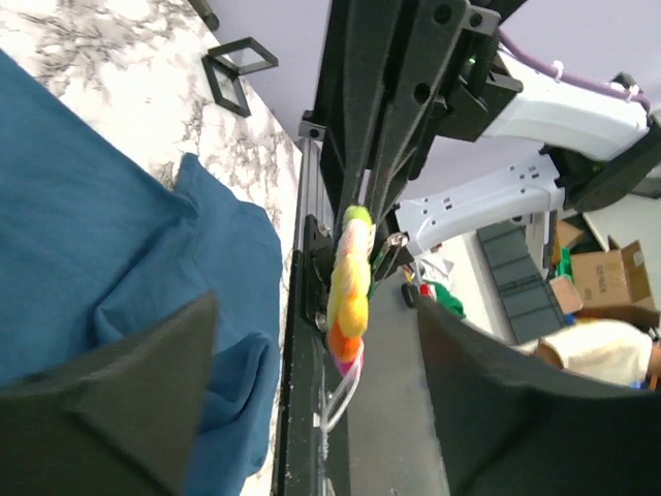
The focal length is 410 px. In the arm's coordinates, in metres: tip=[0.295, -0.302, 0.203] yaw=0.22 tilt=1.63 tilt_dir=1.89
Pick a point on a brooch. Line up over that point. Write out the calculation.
Brooch: at (349, 284)
Spot straight below the gripper: (315, 304)
Offset right in the image: about 0.001 m
Offset up in the image: about 0.003 m
Image right, in the arm's axes = (cos(yaw), sin(yaw)) = (cos(0.22), sin(0.22)) = (0.976, 0.218)
Image up, in the arm's axes = (-sin(yaw), cos(yaw)) = (-0.218, 0.976)
Move = offset right * image right + offset up * image up = 0.001 * (0.976, 0.218) + 0.003 * (-0.218, 0.976) = (0.000, 0.003) m
Target = tip + move = (0.295, -0.302) + (0.000, 0.003) = (0.295, -0.299) m
Distance to move = sqrt(0.000^2 + 0.003^2) = 0.003 m
Lined up to begin with (within 0.02 m)? 0.003 < 0.02, so yes
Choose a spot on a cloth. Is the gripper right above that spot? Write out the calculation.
Cloth: at (92, 238)
Spot straight below the gripper: (315, 304)
Offset right in the image: about -0.027 m
Offset up in the image: about 0.121 m
Image right, in the arm's axes = (cos(yaw), sin(yaw)) = (cos(0.22), sin(0.22)) = (0.976, 0.218)
Image up, in the arm's axes = (-sin(yaw), cos(yaw)) = (-0.218, 0.976)
Move = offset right * image right + offset up * image up = -0.027 * (0.976, 0.218) + 0.121 * (-0.218, 0.976) = (-0.053, 0.112) m
Target = tip + move = (0.295, -0.302) + (-0.053, 0.112) = (0.242, -0.190) m
Distance to move = sqrt((-0.053)^2 + 0.112^2) = 0.124 m
Lined up (within 0.02 m)? 0.124 >= 0.02, so no
